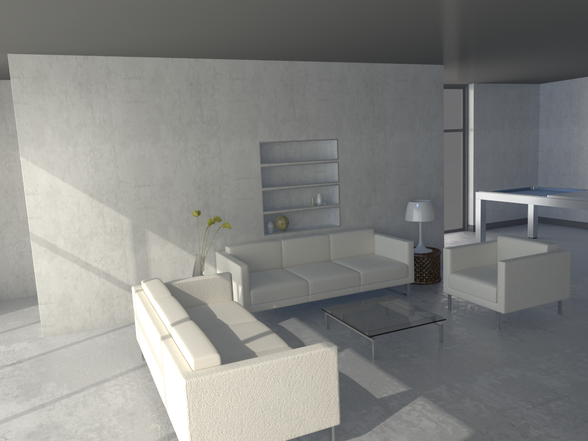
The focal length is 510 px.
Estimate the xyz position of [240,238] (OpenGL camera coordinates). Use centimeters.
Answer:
(-56, -19, -533)

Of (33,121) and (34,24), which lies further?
(33,121)

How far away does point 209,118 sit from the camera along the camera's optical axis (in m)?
5.06

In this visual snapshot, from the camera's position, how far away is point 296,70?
5376 millimetres

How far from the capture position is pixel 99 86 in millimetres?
4605

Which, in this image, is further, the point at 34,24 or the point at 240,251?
the point at 240,251

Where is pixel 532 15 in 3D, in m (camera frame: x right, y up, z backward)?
(1.79, 1.54, -3.82)

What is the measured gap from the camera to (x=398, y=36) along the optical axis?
14.2 ft

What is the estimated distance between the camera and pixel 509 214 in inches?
359

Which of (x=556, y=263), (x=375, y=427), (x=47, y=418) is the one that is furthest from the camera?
(x=556, y=263)

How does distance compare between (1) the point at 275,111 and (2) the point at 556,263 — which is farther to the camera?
(1) the point at 275,111

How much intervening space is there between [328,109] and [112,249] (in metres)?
2.68

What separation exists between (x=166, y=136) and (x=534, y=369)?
3.69m

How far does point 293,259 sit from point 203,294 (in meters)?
1.41

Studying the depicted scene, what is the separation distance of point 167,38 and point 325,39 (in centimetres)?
131

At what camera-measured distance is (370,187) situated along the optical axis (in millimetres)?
5918

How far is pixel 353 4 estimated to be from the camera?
327cm

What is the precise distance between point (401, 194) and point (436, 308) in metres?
1.67

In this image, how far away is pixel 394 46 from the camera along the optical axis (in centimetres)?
478

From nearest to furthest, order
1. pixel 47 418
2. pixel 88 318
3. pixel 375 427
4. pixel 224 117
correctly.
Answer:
pixel 375 427 < pixel 47 418 < pixel 88 318 < pixel 224 117

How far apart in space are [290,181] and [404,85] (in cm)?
177

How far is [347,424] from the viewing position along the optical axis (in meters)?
2.97

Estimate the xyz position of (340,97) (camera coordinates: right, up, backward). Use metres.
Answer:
(0.52, 1.36, -5.63)
